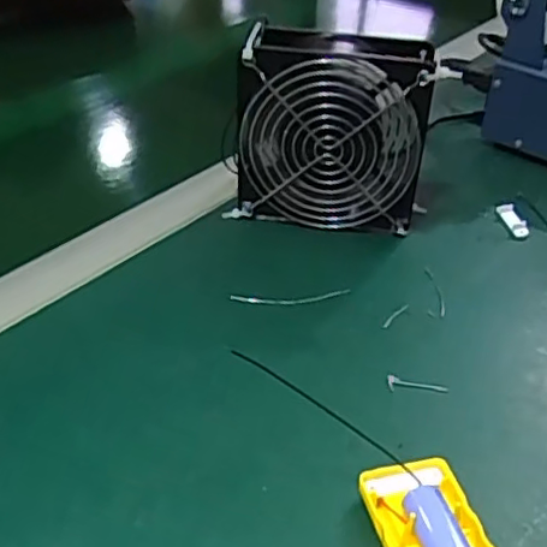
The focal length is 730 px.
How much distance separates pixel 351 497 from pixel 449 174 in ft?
1.026

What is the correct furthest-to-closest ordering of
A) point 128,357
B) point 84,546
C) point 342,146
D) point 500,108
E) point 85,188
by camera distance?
point 85,188, point 500,108, point 342,146, point 128,357, point 84,546

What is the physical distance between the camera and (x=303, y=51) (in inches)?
17.43

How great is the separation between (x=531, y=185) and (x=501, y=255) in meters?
0.100

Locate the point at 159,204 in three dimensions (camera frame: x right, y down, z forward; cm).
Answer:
(-8.2, -4.8, 53.8)

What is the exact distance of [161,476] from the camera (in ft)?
1.148

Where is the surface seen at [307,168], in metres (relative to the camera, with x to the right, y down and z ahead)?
(0.022, -0.068, 0.486)

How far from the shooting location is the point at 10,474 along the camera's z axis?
34.3 centimetres

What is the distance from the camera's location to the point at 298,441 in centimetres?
36.3

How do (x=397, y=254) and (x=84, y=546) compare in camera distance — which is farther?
(x=397, y=254)

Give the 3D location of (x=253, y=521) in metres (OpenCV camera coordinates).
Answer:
(-0.009, 0.113, 0.328)

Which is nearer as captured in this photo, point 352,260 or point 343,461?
point 343,461

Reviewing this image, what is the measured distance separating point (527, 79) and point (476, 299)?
0.207m

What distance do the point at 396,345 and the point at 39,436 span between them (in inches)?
7.87

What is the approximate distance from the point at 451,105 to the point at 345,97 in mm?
227

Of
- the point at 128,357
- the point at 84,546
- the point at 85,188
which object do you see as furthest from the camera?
the point at 85,188

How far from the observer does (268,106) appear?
1.526 ft

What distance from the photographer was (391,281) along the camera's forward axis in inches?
18.35

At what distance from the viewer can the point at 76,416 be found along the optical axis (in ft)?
1.234

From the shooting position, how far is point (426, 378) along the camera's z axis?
399 millimetres

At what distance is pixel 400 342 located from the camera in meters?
0.424

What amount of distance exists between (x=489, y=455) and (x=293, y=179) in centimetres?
22.4

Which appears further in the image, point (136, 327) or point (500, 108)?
point (500, 108)
